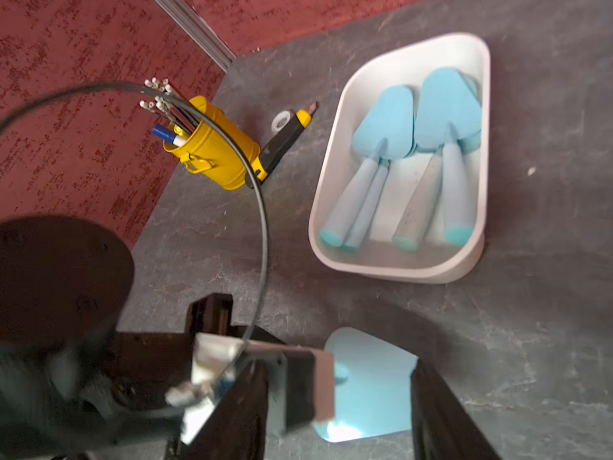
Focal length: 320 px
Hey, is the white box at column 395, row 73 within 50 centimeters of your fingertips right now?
yes
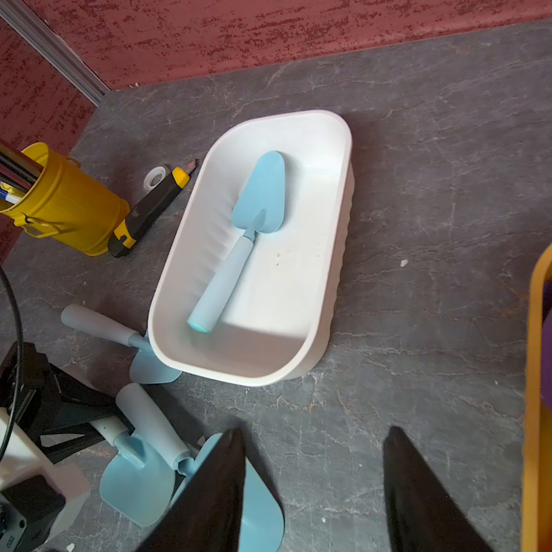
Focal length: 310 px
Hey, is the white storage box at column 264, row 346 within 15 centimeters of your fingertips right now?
no
